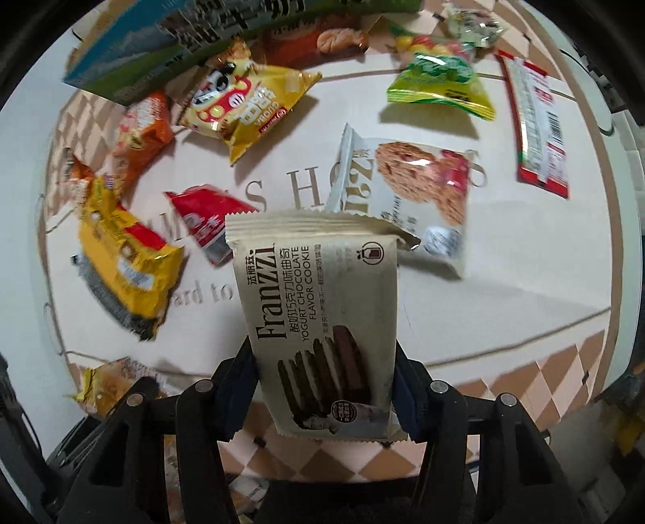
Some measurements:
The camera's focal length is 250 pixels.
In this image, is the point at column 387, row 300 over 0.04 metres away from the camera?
yes
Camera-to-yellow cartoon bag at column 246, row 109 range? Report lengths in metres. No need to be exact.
0.13
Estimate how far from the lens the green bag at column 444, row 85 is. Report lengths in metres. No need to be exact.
0.11
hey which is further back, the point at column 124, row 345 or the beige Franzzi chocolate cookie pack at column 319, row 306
point at column 124, row 345
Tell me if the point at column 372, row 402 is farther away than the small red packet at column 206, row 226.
no
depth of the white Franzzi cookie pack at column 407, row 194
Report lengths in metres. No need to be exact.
0.12
